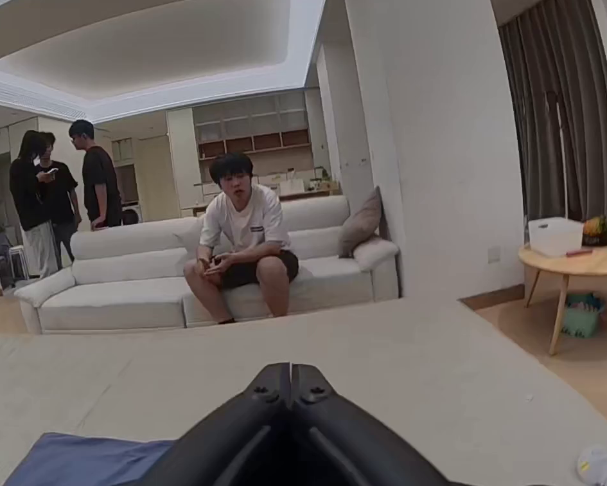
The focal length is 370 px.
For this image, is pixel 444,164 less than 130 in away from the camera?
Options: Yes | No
Yes

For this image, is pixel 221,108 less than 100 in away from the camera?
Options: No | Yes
No

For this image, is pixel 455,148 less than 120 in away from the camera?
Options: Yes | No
Yes

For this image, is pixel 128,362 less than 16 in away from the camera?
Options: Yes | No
No

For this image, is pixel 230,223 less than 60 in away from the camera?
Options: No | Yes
No

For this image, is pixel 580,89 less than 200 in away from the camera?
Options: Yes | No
Yes

